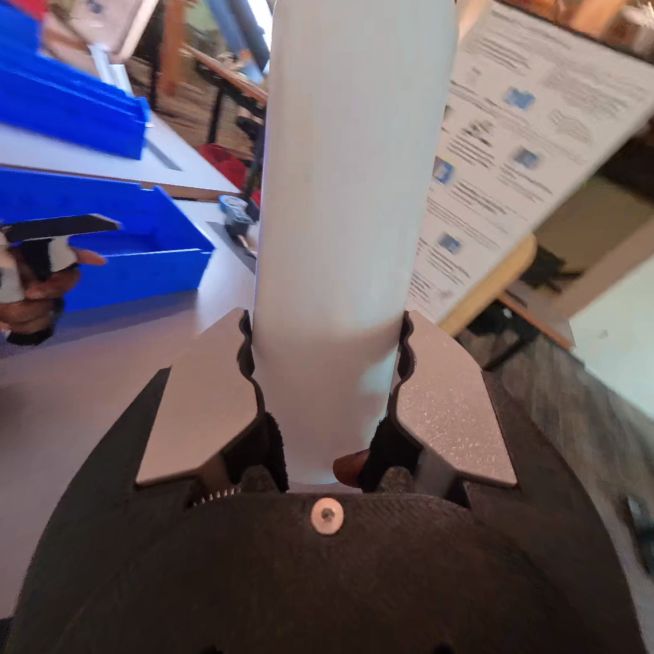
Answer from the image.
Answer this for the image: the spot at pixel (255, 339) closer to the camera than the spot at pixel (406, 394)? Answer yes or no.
no
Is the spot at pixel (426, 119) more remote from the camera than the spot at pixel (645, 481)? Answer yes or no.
no
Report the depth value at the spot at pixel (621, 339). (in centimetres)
Depth: 343.9 centimeters.
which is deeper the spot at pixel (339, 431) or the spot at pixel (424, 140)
Looks like the spot at pixel (339, 431).
